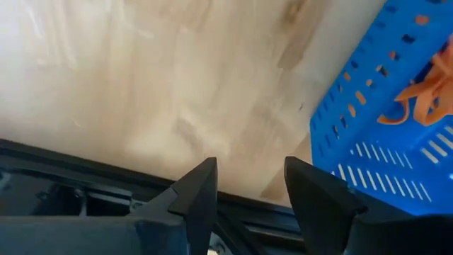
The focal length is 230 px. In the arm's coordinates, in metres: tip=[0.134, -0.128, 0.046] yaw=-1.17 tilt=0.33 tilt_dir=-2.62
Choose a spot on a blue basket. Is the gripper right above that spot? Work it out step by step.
Blue basket: pixel (392, 159)
Where the gripper would land: (240, 105)
Offset right in the picture ~ 0.106 m
Offset up in the picture ~ -0.033 m
Picture right, in the arm's axes = (cos(yaw), sin(yaw)) = (cos(-1.17), sin(-1.17)) = (0.390, -0.921)
Picture up, in the arm's axes = (-sin(yaw), cos(yaw)) = (0.921, 0.390)
Move = offset right * picture right + offset up * picture up = 0.106 * (0.390, -0.921) + (-0.033) * (0.921, 0.390) = (0.011, -0.110) m
Target = tip + move = (0.134, -0.128) + (0.011, -0.110) = (0.145, -0.238) m
Length of the move = sqrt(0.011**2 + (-0.110)**2) = 0.111 m
Lined up (within 0.02 m)? 0.111 >= 0.02, so no
